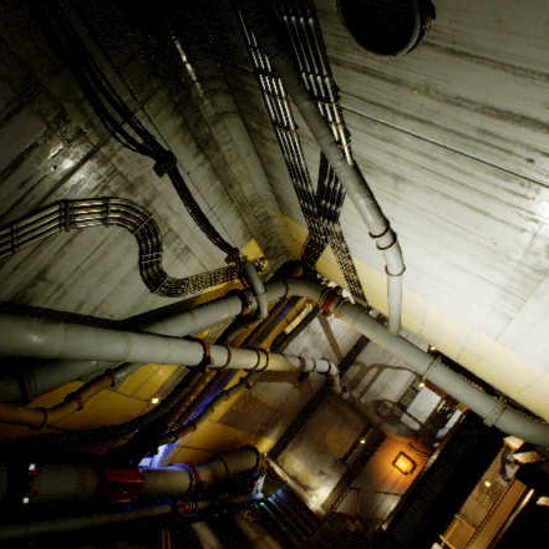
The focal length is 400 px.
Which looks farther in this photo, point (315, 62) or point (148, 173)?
point (148, 173)

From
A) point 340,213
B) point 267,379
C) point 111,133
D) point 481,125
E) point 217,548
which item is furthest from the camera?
point 267,379

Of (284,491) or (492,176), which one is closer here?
(492,176)

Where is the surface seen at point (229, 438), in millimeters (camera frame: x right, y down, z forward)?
(-1717, 6226, 14858)

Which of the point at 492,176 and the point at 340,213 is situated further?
the point at 340,213

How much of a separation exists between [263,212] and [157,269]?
108 inches

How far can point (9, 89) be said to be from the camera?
4.32 meters

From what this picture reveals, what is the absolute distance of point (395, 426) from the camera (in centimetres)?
1920

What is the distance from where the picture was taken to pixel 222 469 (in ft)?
41.2

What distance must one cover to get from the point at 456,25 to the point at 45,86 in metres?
4.27

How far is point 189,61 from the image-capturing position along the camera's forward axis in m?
5.67

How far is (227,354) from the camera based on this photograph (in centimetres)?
867

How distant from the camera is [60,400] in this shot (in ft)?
23.9

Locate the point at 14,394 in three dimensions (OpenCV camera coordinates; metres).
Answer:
(-3.68, 1.70, 5.52)

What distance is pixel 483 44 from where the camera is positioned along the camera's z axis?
2915 mm

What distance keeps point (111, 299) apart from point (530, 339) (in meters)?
6.64

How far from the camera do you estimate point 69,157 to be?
16.9ft

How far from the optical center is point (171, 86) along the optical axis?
18.8 ft

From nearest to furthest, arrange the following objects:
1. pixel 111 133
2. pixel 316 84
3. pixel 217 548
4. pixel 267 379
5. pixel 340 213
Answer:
1. pixel 316 84
2. pixel 111 133
3. pixel 340 213
4. pixel 217 548
5. pixel 267 379

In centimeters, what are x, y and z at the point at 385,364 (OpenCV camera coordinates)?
(570, 468, 2063)

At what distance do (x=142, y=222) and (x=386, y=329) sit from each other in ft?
20.1

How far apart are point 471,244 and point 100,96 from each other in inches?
196

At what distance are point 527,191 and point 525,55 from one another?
1299 mm
